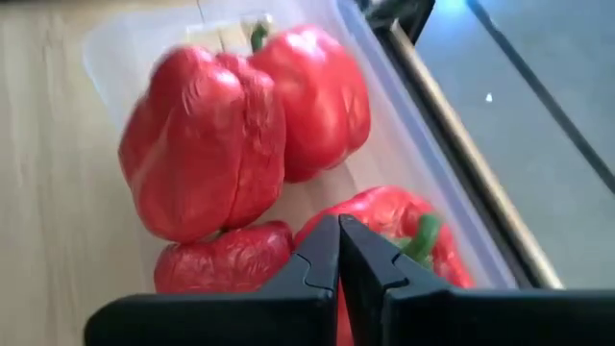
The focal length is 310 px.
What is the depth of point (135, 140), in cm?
12.8
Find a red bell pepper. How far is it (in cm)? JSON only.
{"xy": [310, 66], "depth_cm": 15.2}
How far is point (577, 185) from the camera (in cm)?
128.1
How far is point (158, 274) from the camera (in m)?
0.126
